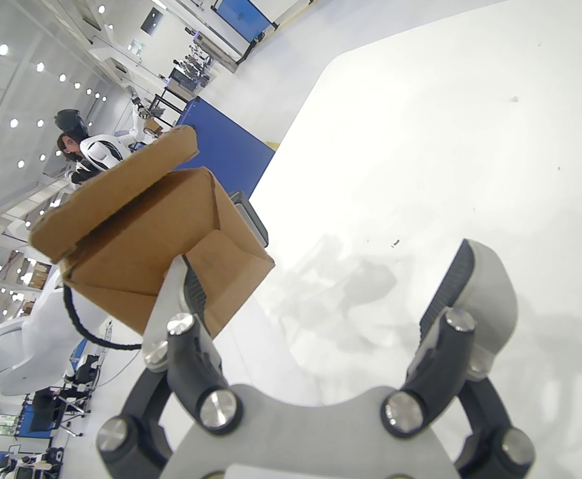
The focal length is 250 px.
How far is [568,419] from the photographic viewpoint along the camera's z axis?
142 mm

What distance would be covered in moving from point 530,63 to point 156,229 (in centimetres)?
41.0

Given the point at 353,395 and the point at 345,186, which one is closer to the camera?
the point at 353,395

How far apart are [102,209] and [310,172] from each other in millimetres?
428

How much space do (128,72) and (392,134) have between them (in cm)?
707.8

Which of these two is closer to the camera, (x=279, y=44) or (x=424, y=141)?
(x=424, y=141)

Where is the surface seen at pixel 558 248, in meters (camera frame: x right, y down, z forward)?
(0.217, 0.007, 0.182)

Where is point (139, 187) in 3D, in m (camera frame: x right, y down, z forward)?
(-0.069, -0.024, 0.120)

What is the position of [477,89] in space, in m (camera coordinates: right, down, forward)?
(0.235, -0.188, 0.295)

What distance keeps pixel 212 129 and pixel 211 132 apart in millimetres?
13

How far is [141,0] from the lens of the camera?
15.949 ft

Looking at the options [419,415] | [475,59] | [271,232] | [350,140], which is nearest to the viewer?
[419,415]

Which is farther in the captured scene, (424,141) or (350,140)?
(350,140)

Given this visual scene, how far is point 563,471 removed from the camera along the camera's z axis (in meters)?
0.132

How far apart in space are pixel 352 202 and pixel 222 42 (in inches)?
220.28

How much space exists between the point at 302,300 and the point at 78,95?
7.282 meters

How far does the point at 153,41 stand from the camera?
5112 millimetres

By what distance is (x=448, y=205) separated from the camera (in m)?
0.267

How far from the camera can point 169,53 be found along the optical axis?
5.217 metres

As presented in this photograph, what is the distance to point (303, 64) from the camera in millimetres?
2735

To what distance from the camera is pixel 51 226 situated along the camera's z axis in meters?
0.102

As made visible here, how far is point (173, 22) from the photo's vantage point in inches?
195.81

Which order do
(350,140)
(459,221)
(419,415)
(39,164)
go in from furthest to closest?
(39,164) → (350,140) → (459,221) → (419,415)
